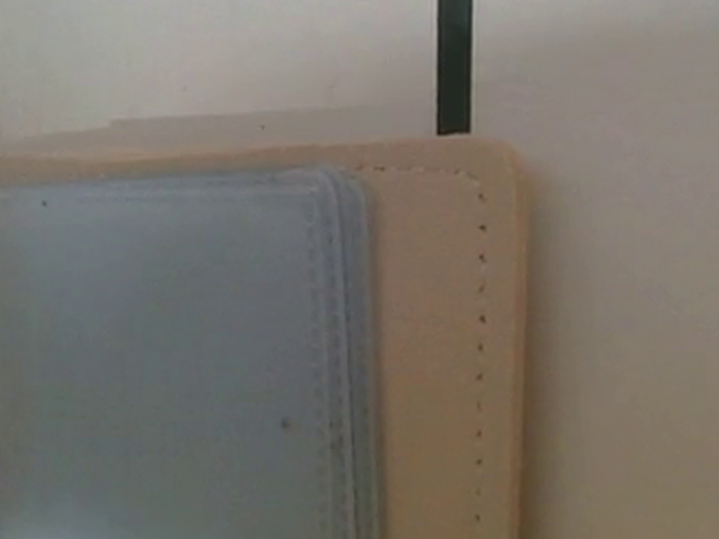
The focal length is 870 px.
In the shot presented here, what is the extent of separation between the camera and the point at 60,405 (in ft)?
0.37

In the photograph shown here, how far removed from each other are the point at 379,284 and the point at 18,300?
5.3 cm

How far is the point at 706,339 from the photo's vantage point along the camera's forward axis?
3.19 inches

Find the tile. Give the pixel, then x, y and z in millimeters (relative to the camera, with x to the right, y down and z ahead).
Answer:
[662, 469], at (30, 20, 84)

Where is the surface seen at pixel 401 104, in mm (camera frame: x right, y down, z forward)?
(4, -18, 95)

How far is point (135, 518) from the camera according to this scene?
10.7cm

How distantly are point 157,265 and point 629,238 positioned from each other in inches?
2.09

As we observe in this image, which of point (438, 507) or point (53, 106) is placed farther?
point (53, 106)

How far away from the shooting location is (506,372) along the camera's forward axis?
0.09m

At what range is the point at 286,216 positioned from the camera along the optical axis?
0.09 m

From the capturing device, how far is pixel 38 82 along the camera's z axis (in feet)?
0.40

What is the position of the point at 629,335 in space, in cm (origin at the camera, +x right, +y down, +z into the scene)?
(2.6, 0.6, 8.4)

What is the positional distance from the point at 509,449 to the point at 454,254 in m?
0.02

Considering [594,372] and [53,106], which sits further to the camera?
[53,106]

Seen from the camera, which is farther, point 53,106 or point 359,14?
point 53,106

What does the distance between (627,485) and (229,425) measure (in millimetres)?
44

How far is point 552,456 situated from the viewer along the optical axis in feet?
0.29

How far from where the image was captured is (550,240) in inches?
3.44
